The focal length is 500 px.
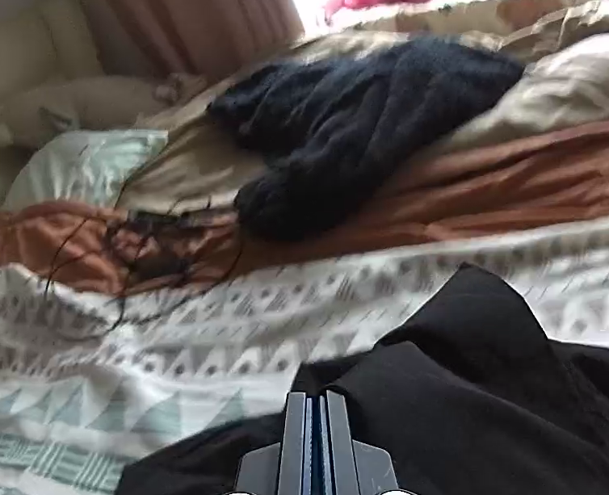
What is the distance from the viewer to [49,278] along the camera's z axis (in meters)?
0.753

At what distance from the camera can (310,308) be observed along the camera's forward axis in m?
0.565

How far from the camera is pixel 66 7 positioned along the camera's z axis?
1.370 metres

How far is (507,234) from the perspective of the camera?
1.770ft

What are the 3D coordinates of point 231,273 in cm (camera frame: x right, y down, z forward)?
(-10.4, 3.7, 70.8)

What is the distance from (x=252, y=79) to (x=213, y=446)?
2.747 ft

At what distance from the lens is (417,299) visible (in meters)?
0.521

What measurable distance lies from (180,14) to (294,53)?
0.436 metres

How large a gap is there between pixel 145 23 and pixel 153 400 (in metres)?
1.238

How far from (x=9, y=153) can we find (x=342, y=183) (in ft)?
3.114

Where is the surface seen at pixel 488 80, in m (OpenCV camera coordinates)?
(0.301, -0.280, 0.752)

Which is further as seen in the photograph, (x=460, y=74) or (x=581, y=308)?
(x=460, y=74)

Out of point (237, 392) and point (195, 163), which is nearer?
point (237, 392)

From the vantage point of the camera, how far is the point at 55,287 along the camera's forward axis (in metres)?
0.755

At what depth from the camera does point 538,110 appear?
67.3 cm

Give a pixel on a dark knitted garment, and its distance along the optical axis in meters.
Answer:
[367,120], 0.713 meters

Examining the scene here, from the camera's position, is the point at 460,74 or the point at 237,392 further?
the point at 460,74

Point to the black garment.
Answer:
(545, 435)

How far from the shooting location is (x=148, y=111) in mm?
1274
